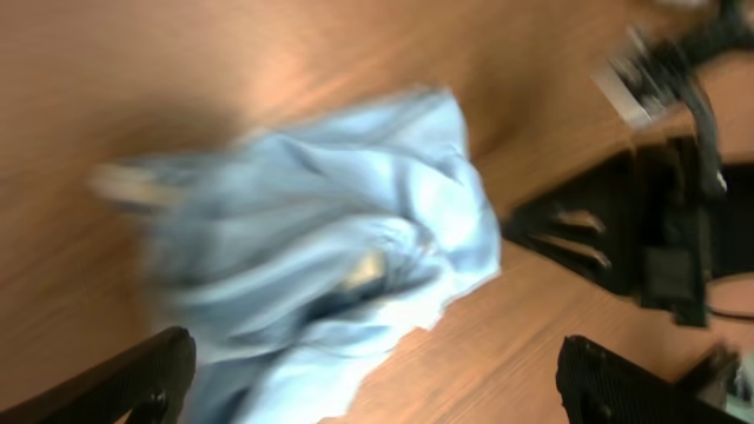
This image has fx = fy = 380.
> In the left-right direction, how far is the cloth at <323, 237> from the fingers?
3.3 cm left
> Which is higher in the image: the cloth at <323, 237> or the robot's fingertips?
the cloth at <323, 237>
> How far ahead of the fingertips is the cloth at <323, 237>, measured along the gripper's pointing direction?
13.6 cm
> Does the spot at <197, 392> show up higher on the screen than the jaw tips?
no
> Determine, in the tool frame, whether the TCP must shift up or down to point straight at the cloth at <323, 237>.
down
